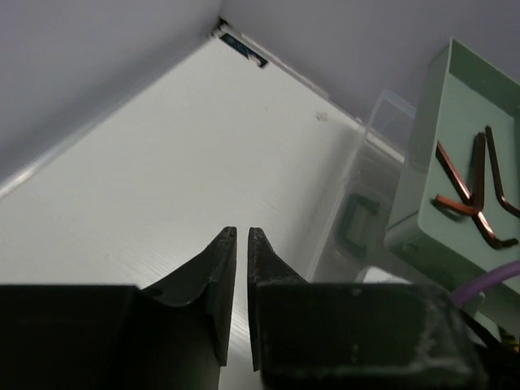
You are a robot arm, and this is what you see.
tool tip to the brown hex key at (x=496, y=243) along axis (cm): 8.9
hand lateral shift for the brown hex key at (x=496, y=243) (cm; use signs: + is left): -25.3
